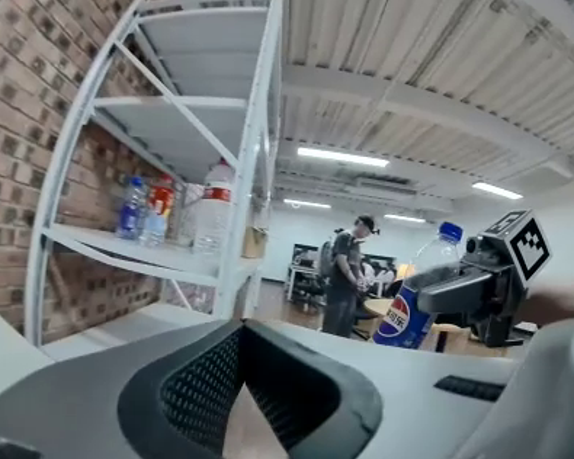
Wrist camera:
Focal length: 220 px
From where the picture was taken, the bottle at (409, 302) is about 0.24 m away.
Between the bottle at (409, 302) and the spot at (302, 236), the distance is 5.02 m.
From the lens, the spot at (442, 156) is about 3.30 m away.
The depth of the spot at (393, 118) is 2.63 m.
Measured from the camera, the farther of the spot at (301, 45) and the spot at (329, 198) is the spot at (329, 198).
